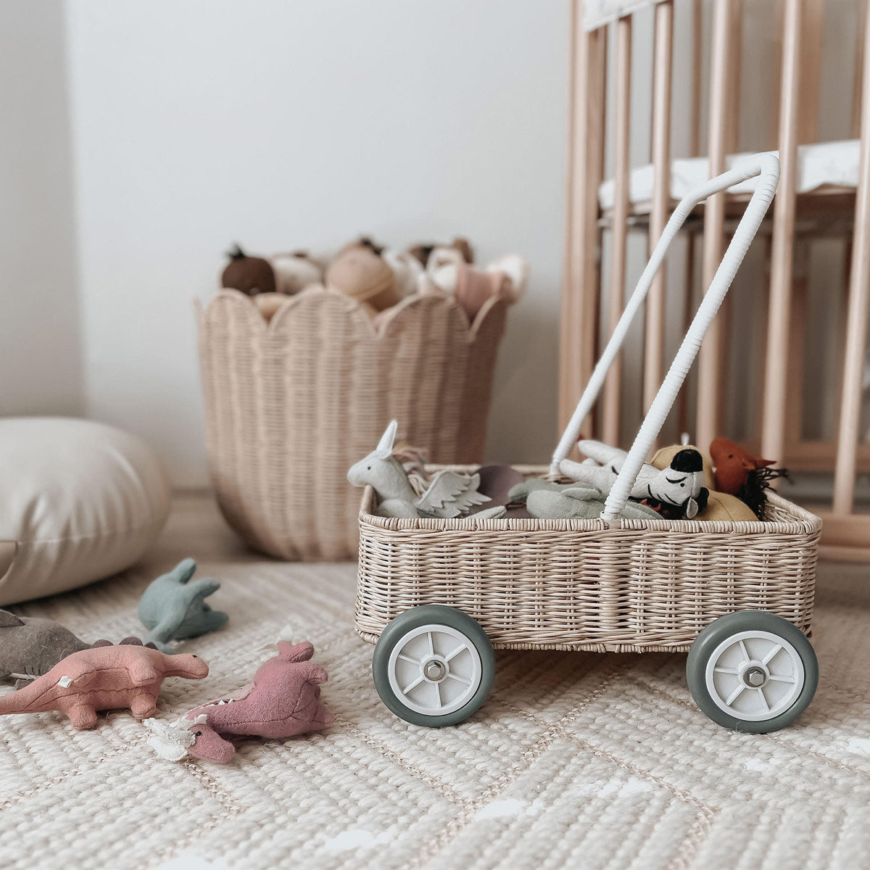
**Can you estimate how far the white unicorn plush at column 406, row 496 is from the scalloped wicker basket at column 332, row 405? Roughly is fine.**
~0.4 meters

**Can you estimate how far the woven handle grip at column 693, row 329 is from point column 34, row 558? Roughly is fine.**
~0.8 meters

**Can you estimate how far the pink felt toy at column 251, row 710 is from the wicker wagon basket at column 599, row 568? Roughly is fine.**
~0.3 meters

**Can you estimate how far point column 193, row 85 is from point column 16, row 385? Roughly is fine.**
~0.5 meters

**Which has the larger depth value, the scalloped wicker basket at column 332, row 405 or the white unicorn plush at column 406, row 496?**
That's the scalloped wicker basket.

